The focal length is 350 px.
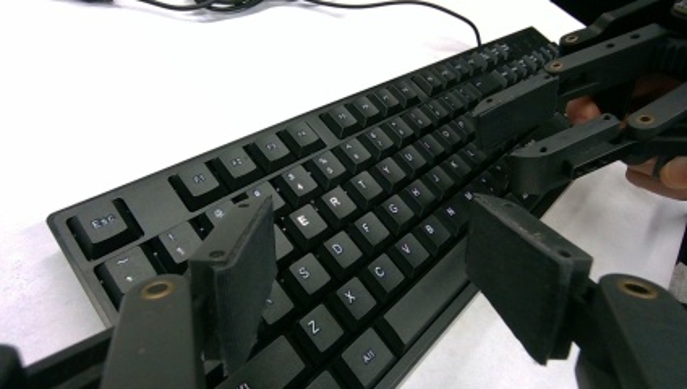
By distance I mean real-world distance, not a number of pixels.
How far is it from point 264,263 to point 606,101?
19.5 centimetres

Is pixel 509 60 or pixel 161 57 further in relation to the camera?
pixel 509 60

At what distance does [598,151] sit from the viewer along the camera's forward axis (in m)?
0.142

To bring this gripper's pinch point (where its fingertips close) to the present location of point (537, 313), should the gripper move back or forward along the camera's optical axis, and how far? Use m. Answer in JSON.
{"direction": "back", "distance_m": 0.043}

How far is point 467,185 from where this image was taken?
20.0cm

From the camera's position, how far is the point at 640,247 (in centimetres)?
25.0

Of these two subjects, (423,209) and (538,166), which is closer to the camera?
(538,166)

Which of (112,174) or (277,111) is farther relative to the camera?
(277,111)

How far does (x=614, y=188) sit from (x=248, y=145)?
28.6 centimetres

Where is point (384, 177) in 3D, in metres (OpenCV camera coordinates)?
(0.021, -0.009, 0.182)

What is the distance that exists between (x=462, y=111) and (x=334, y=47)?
10.9 cm

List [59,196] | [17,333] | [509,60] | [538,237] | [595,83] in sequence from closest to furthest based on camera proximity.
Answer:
[538,237] < [17,333] < [59,196] < [595,83] < [509,60]

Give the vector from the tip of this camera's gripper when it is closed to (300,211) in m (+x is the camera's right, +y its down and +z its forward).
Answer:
(-0.029, 0.000, 0.042)

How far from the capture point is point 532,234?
74mm

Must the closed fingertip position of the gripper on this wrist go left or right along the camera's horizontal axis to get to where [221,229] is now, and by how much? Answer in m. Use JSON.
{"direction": "left", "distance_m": 0.039}

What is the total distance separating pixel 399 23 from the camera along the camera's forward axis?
322 mm

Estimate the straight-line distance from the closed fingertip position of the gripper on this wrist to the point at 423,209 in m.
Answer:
0.073

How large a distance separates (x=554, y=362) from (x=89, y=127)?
0.260 meters

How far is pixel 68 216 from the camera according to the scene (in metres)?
0.127

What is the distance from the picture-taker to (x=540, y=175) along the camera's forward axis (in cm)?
14.5

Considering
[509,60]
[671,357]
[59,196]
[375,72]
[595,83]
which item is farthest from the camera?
[509,60]

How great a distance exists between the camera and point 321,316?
0.135m

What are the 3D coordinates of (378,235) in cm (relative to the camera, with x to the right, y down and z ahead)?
(1.6, 1.9, 16.2)

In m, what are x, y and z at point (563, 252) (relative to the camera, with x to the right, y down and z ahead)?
(0.042, 0.011, 0.067)

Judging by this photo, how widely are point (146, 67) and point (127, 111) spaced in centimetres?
3.7

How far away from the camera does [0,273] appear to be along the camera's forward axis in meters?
0.128

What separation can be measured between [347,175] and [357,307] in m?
0.066
